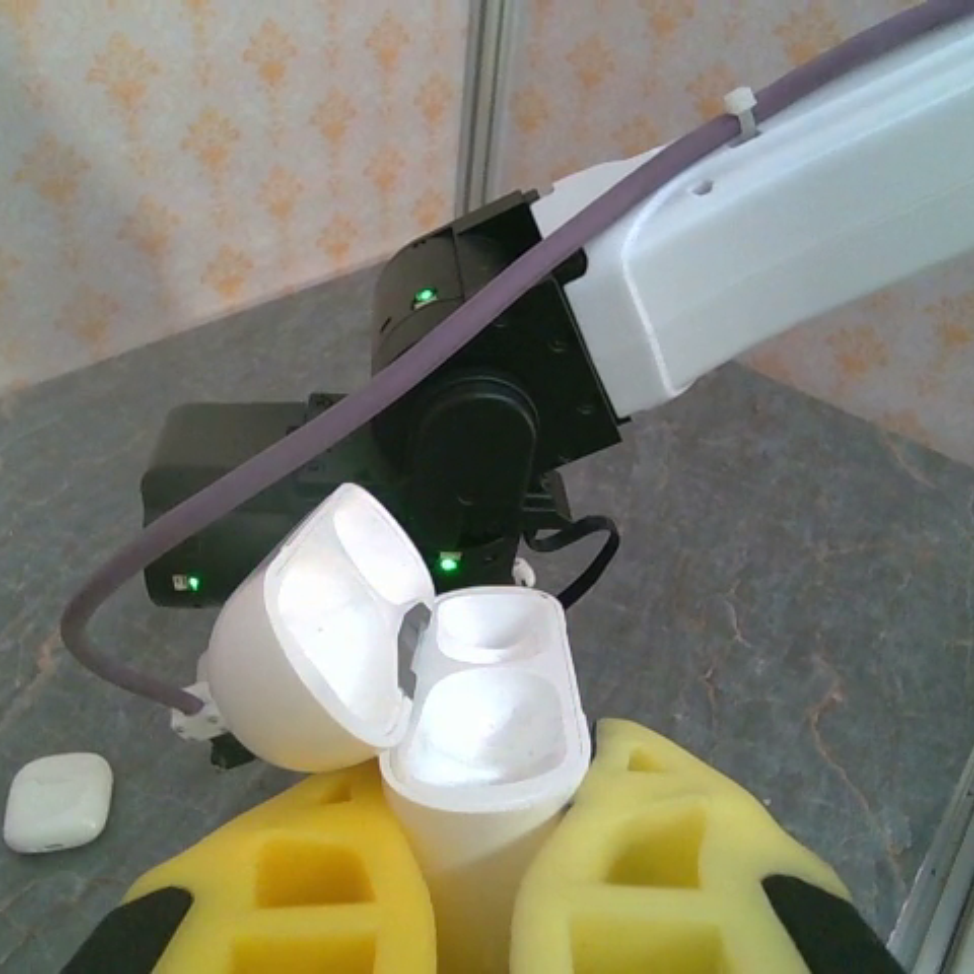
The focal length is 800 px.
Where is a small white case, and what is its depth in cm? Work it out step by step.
Pixel: (57, 806)
Edges: (7, 803), (108, 803)
Apparent span = 108 − 7 = 101 px
True span ≈ 4.5 cm
Depth = focal length × true span ÷ apparent span = 800 × 4.5 ÷ 101 = 35.6 cm
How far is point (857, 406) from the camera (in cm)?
79.2
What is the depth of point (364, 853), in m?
0.07
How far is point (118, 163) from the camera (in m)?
0.65
